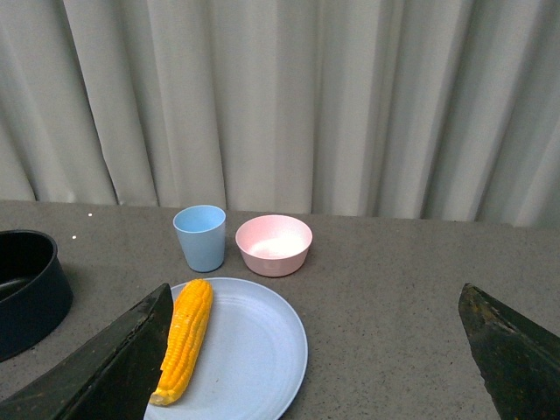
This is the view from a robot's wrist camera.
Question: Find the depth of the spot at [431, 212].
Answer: The depth is 70.5 cm.

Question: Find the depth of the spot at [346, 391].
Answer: The depth is 36.9 cm.

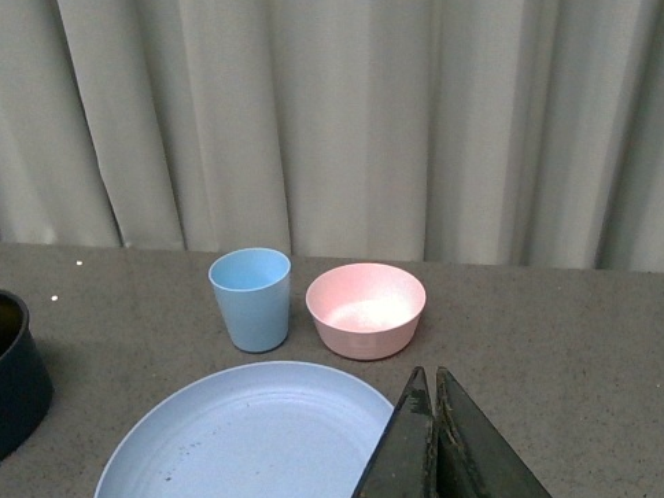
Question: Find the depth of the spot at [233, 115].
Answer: The depth is 61.5 cm.

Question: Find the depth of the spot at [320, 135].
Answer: The depth is 64.0 cm.

